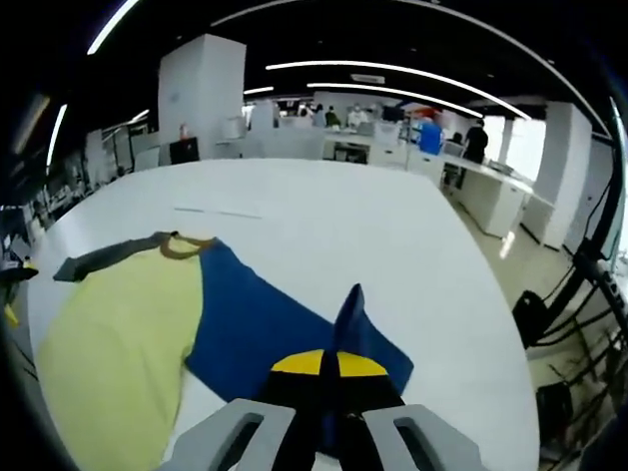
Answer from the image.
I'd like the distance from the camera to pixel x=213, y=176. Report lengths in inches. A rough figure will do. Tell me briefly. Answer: 29 inches from the camera.
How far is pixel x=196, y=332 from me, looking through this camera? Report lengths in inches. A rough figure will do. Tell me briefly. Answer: Somewhere near 7 inches.
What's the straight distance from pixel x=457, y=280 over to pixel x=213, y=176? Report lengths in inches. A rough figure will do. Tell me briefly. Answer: About 32 inches, straight-line.
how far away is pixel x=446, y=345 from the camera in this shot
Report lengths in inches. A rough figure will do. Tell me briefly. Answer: Around 7 inches.
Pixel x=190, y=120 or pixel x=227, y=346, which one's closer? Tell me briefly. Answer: The nearer one is pixel x=227, y=346.
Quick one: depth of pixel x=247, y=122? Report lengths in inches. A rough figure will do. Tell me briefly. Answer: Roughly 100 inches from the viewpoint.
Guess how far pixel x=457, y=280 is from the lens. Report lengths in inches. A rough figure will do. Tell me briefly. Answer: Its depth is about 10 inches.
